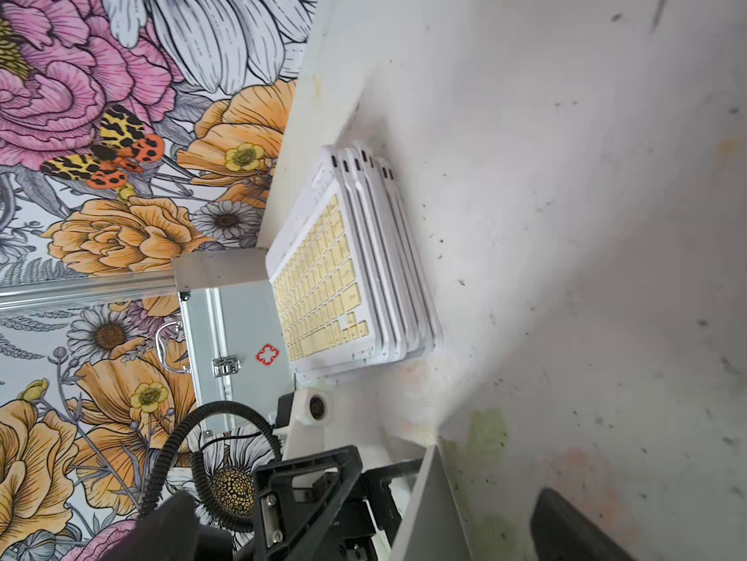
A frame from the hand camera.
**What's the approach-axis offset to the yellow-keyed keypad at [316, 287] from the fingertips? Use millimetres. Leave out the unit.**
224

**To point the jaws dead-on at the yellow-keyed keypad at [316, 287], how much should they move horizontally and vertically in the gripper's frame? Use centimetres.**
left 4.5 / down 3.3

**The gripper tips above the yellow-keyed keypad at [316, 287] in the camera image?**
no

